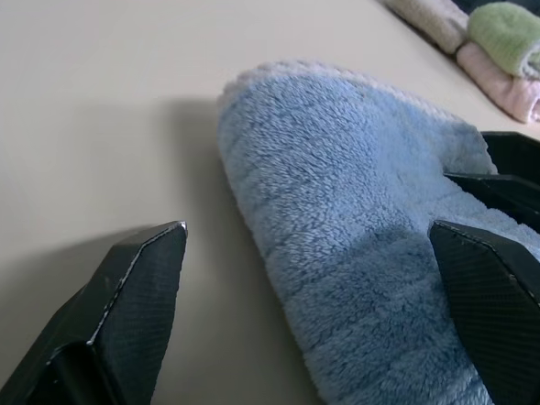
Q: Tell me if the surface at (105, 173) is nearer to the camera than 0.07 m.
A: no
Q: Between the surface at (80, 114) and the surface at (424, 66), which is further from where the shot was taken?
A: the surface at (424, 66)
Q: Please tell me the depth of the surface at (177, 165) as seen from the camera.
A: approximately 0.114 m
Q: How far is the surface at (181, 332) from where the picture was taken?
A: approximately 0.085 m
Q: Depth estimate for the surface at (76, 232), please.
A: approximately 0.087 m
